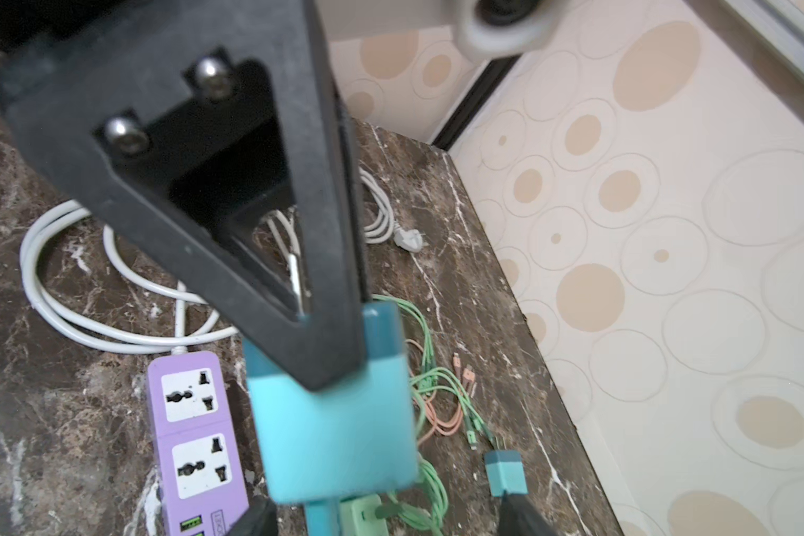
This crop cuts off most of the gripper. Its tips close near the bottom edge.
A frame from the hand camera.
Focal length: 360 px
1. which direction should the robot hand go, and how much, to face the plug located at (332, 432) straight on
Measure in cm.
1.3 left, 2.3 up
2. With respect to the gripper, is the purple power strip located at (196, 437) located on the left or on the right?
left
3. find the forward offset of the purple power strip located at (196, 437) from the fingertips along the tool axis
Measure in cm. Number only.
13.0
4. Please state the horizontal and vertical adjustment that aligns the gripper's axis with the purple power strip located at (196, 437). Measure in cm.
13.6 left, 10.3 down
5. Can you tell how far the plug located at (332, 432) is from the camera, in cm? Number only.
8.8
